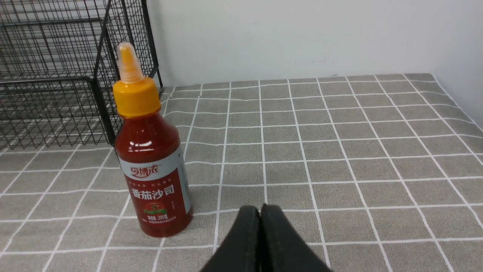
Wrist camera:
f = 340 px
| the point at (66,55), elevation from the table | 2.3 inches |
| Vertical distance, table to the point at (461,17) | 3.7 inches |
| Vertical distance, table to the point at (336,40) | 2.6 inches |
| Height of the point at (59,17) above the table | 4.7 inches |
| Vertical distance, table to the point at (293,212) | 0.0 inches |
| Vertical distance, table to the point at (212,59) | 1.6 inches |
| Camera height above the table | 10.2 inches |
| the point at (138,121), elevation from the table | 4.7 inches |
